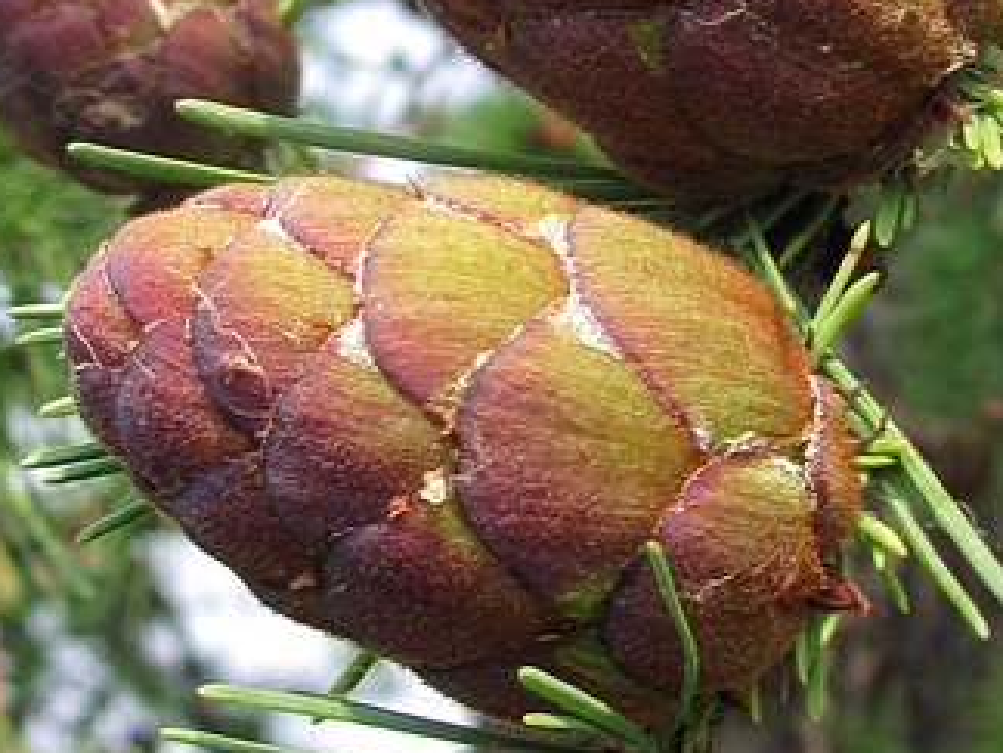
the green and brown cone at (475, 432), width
2.3 cm
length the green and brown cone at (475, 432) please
3.8 cm
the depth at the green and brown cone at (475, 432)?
14.9 cm
